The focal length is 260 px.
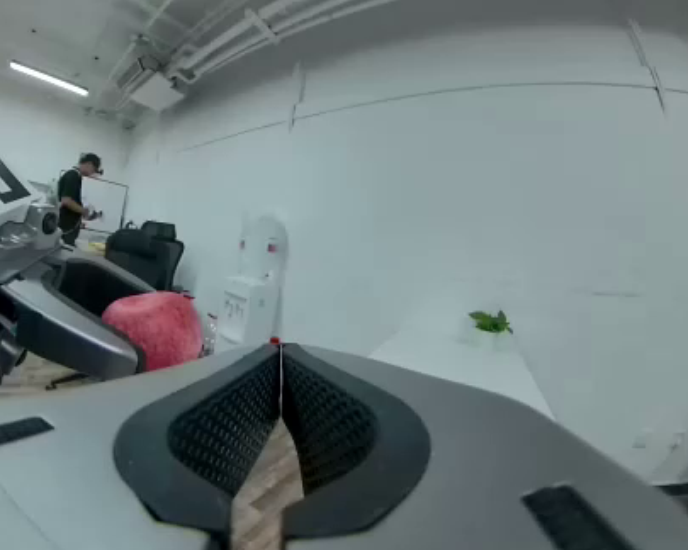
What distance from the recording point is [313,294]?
1.741 m

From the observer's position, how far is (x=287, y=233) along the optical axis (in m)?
1.830

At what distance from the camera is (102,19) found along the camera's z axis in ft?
3.840

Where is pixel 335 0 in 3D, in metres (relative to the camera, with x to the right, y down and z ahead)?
(0.038, -1.752, 1.104)

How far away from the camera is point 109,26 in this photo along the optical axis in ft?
4.270

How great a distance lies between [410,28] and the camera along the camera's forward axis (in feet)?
4.433

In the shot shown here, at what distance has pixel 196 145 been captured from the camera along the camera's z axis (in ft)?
7.907

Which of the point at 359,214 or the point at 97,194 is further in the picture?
the point at 97,194

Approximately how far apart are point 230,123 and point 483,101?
227.5cm

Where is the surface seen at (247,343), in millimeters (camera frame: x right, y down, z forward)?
(-631, 482, 1671)

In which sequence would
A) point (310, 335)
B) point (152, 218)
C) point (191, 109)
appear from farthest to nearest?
point (152, 218) → point (191, 109) → point (310, 335)

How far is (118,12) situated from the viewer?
3.752 ft

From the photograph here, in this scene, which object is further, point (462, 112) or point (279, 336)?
point (279, 336)

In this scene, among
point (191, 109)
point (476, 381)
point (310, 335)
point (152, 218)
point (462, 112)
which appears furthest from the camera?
point (152, 218)

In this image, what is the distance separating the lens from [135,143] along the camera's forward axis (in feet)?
10.965

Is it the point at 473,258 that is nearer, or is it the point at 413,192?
the point at 473,258

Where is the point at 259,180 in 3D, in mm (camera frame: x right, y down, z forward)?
(-698, -775, 1956)

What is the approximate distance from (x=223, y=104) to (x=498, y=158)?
8.847 ft

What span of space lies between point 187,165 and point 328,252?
2193mm

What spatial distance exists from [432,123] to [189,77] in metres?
2.537

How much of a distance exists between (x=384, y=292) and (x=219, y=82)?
300.7 cm

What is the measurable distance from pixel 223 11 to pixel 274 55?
673 millimetres

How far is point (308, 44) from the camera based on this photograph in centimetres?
172.8
